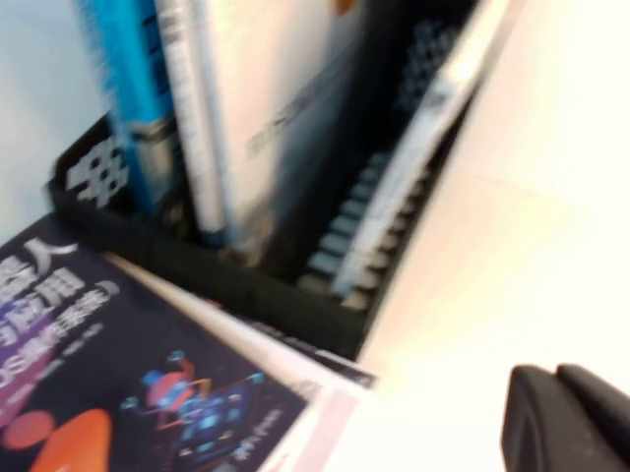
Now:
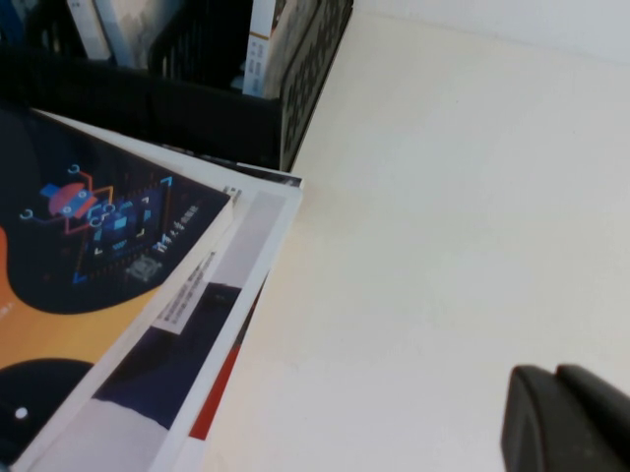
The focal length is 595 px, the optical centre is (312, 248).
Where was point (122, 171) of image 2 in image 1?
[216, 363]
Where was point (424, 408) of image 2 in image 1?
out of view
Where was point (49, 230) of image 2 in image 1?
[145, 423]
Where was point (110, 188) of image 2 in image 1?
[206, 381]
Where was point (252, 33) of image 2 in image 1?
[353, 251]
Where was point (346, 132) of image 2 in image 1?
[423, 306]
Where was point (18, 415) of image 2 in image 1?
out of view
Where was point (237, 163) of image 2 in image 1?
[319, 351]
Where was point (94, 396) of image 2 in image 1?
out of view
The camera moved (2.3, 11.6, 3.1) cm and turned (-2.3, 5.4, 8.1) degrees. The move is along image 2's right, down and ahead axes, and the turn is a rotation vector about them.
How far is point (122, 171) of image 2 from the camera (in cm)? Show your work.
Match in image 1: (216, 363)
Lens distortion: small
With the camera's turn undone = (216, 363) rotated by (2.3, -5.4, -8.1) degrees = (174, 357)
Shift in y = 357 - 171 = 186 px
Pixels from centre = 357 - 248 = 109 px
Depth = (focal length · move down - pixels from centre · move ahead) / shift = (595 · 11.6 - 109 · 3.1) / 186 = (6902 - 337.9) / 186 = 6564.1 / 186 = 35.3 cm
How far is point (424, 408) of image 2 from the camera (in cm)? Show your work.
Match in image 1: out of view, so can't triangulate
Depth ≈ 35.4 cm
